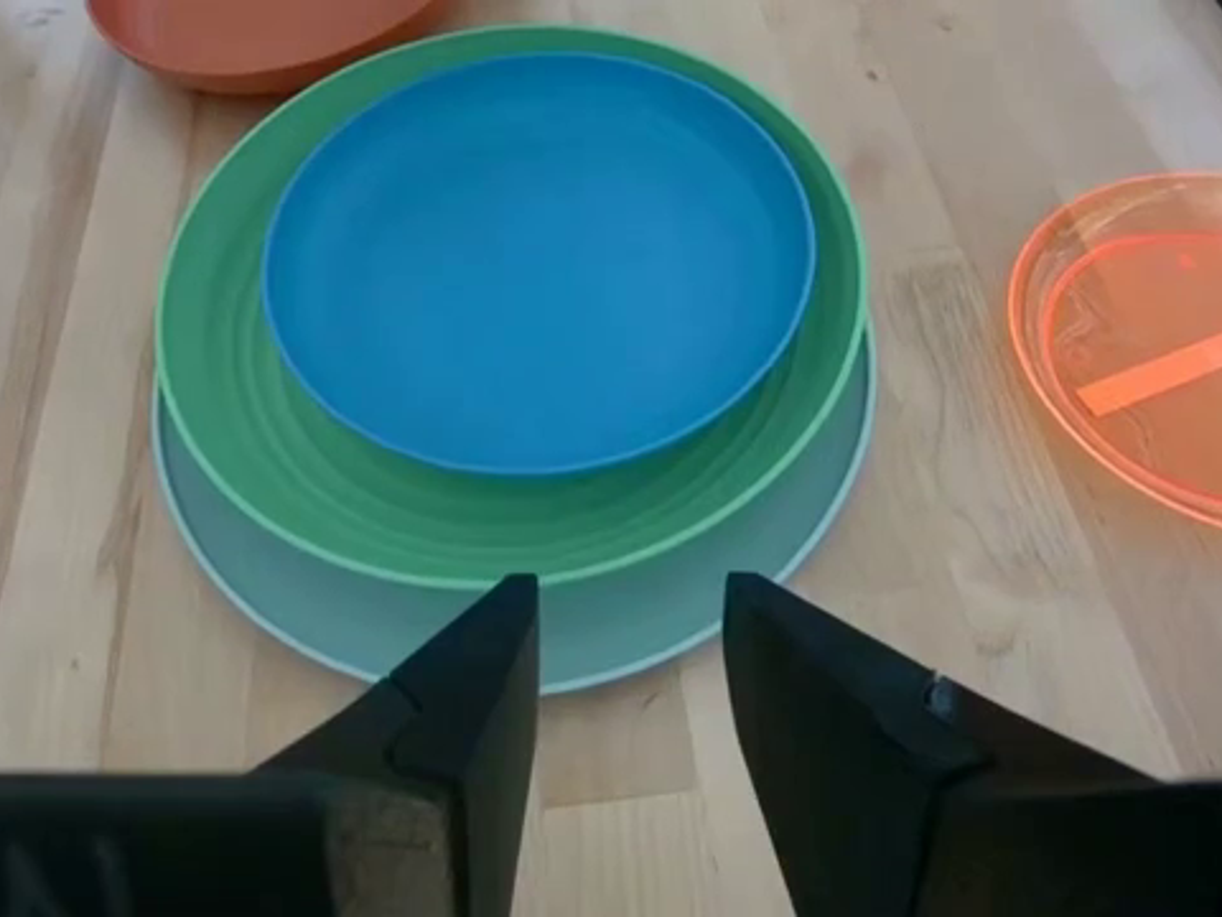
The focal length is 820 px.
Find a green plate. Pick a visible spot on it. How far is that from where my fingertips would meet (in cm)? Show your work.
Where the fingertips would meet: at (628, 604), depth ≈ 10.9 cm
Green plate: at (418, 523), depth ≈ 27.3 cm
Forward = object depth - fingertip depth = 27.3 - 10.9 = 16.4 cm
Right of the fingertips ≈ -5.4 cm
Down from the fingertips ≈ 0.1 cm
Distance = √(forward² + right² + down²) = √(16.4² + (-5.4)² + 0.1²) = 17.3 cm
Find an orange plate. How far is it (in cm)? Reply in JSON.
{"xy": [1187, 276], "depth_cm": 31.3}
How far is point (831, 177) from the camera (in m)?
0.289
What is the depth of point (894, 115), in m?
0.365
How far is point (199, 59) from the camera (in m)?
0.404
